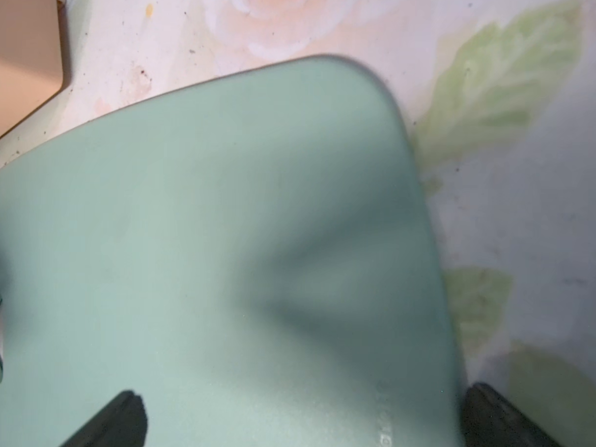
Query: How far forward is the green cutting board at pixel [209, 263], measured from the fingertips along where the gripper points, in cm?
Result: 5.6 cm.
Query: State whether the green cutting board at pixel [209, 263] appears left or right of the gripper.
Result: Confirmed: left.
